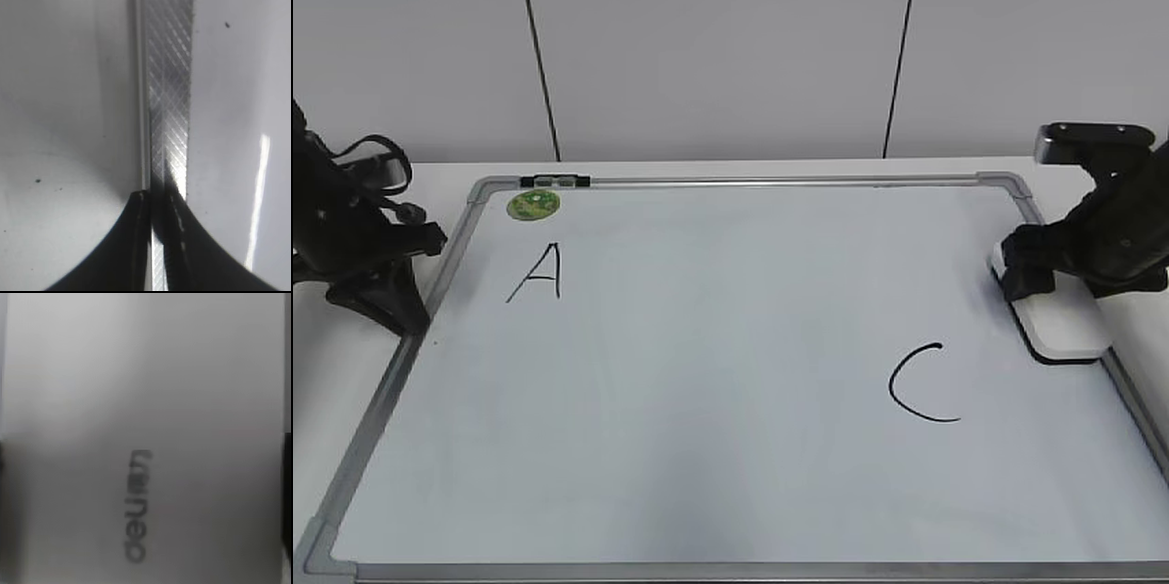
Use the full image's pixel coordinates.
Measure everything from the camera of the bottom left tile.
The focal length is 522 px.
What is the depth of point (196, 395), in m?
0.11
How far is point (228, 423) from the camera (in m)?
0.11
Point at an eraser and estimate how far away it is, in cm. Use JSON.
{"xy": [145, 371], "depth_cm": 11.0}
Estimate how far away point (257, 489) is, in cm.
10.9
